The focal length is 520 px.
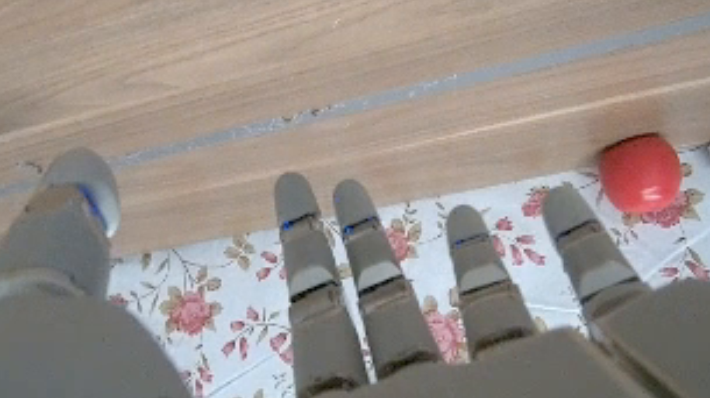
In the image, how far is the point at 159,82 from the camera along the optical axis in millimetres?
357

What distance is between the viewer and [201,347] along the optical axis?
2.213 ft

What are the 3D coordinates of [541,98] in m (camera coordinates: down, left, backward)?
(-0.079, -0.159, -0.483)

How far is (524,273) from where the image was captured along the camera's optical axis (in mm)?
645

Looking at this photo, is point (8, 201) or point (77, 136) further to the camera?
point (8, 201)

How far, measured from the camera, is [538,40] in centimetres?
40.0

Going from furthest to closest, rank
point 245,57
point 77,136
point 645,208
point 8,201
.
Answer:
1. point 645,208
2. point 8,201
3. point 77,136
4. point 245,57

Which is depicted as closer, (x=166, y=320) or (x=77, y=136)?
(x=77, y=136)

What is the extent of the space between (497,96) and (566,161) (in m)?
0.21

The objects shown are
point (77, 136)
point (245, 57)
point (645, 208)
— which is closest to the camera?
point (245, 57)

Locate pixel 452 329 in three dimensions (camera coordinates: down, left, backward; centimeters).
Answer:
(14.6, -11.4, -63.4)

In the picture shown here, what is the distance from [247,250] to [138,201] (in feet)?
0.64

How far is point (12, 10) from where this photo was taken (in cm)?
27.4

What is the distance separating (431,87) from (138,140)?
0.25 m

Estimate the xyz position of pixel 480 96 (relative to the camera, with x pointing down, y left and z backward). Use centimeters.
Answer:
(-7.8, -10.3, -46.0)

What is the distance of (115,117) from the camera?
0.39 metres

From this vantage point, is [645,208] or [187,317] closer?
[645,208]

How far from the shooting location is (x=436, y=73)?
16.26 inches

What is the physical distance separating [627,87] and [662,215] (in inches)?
8.76

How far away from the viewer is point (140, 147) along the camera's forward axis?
0.44m

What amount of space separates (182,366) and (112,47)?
18.52 inches

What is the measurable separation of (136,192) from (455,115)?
0.32 meters

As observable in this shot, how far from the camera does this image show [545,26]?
0.39 meters
